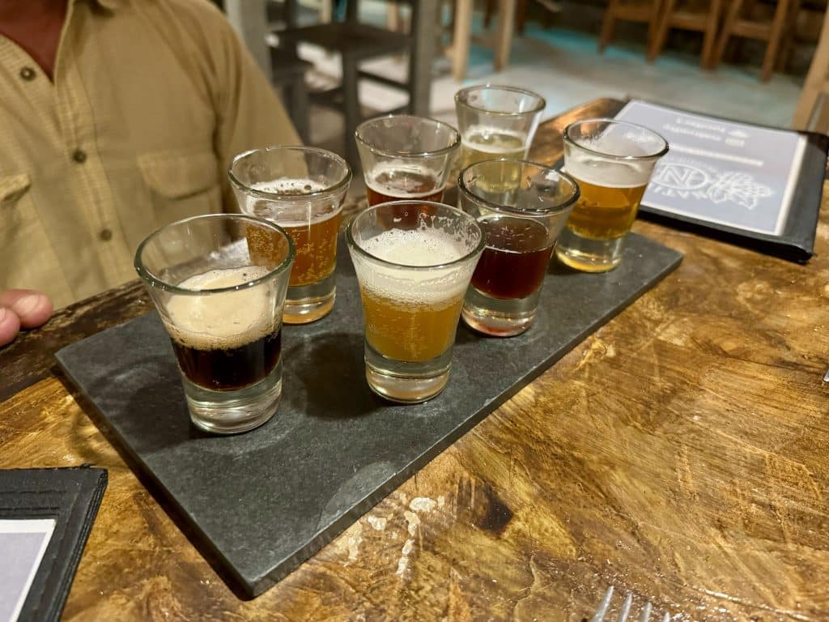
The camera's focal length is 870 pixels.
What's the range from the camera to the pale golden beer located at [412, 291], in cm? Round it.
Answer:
33 centimeters
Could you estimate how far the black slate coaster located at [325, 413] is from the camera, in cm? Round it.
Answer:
35 centimeters
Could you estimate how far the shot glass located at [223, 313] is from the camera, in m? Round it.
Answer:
0.32 meters
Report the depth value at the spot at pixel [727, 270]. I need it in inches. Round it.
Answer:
19 inches
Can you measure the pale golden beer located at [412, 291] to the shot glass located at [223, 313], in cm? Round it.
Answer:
7 centimeters
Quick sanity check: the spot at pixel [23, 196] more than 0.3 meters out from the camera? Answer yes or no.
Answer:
yes
